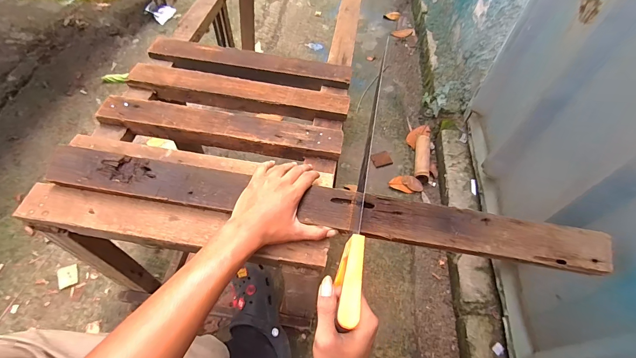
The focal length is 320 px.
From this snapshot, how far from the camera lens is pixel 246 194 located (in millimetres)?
454

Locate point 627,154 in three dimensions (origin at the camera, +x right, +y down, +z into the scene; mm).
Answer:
(456, -36, 471)

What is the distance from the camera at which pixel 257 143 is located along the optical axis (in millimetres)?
582

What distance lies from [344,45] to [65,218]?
0.676m

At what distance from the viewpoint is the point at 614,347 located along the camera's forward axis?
19.18 inches

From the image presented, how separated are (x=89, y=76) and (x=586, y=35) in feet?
5.129

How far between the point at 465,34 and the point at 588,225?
0.942m

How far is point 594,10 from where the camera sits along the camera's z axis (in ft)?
1.975

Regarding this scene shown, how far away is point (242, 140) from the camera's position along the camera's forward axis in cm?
59.1

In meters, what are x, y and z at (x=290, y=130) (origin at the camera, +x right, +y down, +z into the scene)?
(-0.051, -0.092, 0.600)

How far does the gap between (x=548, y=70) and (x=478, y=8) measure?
59.4 centimetres

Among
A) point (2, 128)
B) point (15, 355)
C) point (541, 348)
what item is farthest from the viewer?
point (2, 128)

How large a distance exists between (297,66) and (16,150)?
991 millimetres

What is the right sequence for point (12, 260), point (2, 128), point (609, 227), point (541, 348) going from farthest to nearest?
point (2, 128), point (12, 260), point (541, 348), point (609, 227)

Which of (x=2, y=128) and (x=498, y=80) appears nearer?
(x=498, y=80)

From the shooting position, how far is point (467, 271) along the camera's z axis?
0.857 metres

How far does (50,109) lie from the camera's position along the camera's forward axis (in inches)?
45.61

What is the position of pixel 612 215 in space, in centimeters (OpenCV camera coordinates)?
(47.5, 6.0, 51.6)

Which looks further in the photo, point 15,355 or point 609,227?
point 609,227

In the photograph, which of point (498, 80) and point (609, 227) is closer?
point (609, 227)

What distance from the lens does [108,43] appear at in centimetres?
138.0

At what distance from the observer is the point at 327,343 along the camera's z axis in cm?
34.5

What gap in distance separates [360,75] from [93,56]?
3.677 feet
